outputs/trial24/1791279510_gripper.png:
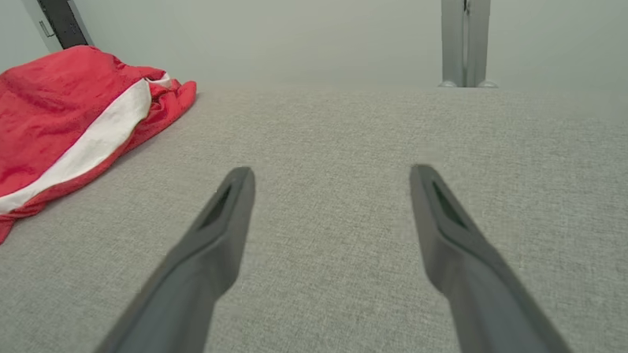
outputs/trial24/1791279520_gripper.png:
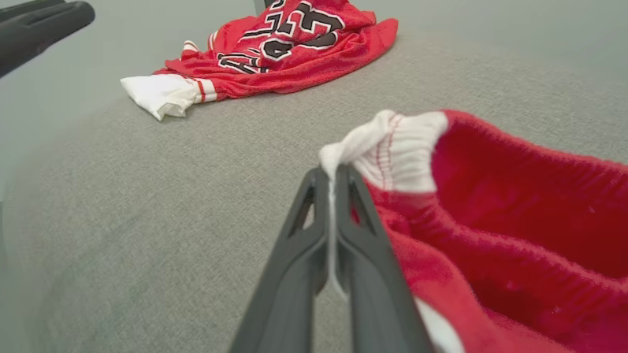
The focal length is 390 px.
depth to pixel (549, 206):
15 cm
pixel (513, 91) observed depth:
32 cm
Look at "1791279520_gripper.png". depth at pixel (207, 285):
23 cm
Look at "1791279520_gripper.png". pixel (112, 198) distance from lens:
31 cm
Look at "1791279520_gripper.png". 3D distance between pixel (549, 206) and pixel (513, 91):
20 cm
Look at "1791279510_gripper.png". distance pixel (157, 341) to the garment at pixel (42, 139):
41 cm
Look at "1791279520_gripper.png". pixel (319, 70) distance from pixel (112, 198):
21 cm
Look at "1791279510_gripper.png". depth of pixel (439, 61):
69 cm
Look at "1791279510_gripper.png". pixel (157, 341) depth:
6 cm
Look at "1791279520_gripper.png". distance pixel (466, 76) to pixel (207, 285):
28 cm
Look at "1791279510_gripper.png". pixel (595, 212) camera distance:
23 cm
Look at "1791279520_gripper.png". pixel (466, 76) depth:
35 cm
